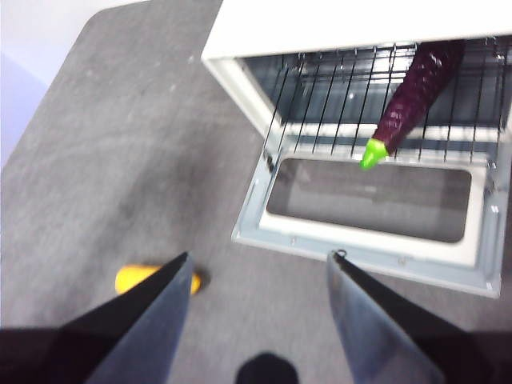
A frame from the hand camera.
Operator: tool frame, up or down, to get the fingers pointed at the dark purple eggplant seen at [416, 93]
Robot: Shift up.
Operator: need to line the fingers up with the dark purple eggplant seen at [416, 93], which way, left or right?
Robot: Confirmed: right.
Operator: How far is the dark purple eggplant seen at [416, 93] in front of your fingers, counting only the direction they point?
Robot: The dark purple eggplant seen at [416, 93]: 24.1 cm.
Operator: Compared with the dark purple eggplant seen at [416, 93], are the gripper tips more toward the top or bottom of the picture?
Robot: The gripper tips are nearer the bottom of the picture than the dark purple eggplant seen at [416, 93].
